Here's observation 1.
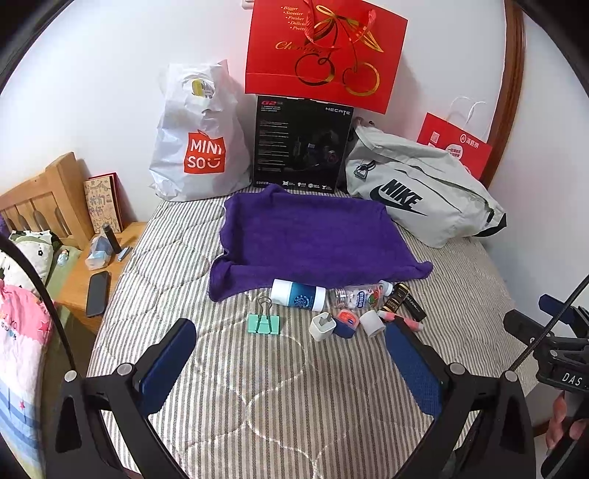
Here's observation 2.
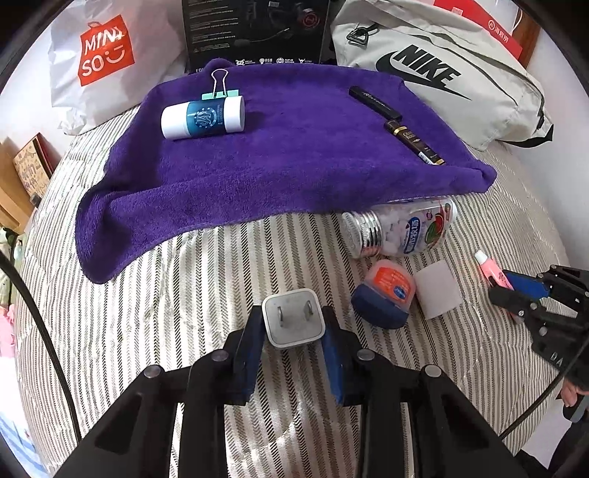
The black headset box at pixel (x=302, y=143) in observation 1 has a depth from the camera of 0.466m.
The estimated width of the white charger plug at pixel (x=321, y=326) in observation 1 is 0.037m.
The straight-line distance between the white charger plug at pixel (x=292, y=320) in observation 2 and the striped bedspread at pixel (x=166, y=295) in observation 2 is 0.086m.
